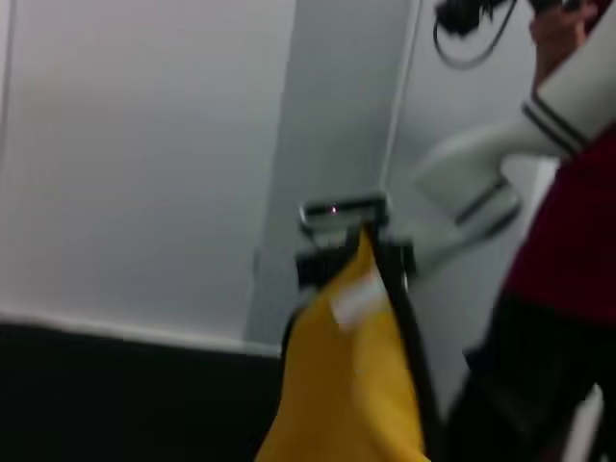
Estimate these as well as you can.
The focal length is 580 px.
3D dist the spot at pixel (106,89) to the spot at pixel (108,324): 34.5 cm
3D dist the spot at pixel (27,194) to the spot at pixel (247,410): 43.1 cm
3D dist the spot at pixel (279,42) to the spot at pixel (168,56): 15.1 cm
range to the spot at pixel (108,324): 88.9 cm
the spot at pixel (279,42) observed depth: 81.1 cm
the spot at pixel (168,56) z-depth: 79.9 cm
